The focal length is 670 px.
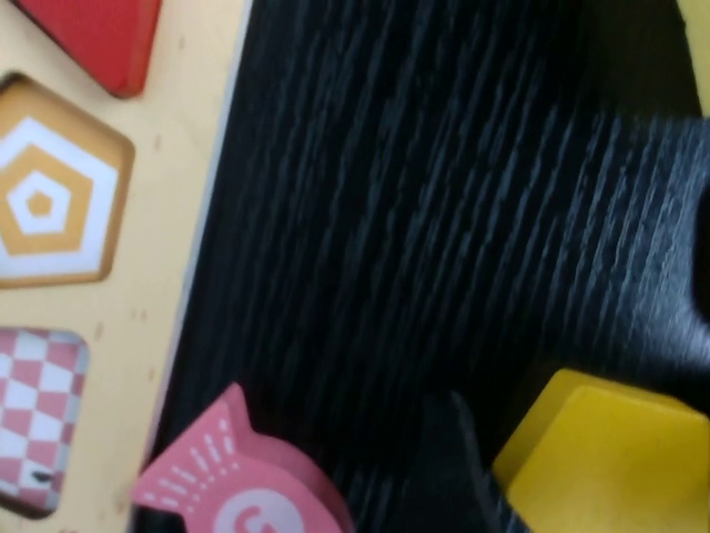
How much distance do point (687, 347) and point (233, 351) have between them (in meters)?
0.076

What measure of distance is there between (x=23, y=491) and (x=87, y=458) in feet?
0.048

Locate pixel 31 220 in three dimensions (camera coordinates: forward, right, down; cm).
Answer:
(11.1, -5.3, -0.9)

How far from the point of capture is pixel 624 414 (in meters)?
0.106

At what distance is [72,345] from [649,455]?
0.096m

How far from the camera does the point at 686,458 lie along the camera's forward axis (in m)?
0.107

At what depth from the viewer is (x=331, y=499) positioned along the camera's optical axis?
0.112 m

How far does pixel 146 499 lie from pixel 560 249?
0.260ft

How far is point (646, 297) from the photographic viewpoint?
0.113m

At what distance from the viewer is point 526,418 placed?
0.373ft

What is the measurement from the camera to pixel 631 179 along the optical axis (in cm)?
11.2

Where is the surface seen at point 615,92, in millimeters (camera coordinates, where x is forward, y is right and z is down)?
(111, 42, -29)

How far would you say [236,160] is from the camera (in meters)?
0.110

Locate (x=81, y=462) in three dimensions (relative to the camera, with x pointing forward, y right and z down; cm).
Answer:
(11.3, -4.6, 3.2)

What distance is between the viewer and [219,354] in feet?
0.369

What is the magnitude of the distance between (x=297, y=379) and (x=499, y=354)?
1.34 inches

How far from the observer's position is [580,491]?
107 mm
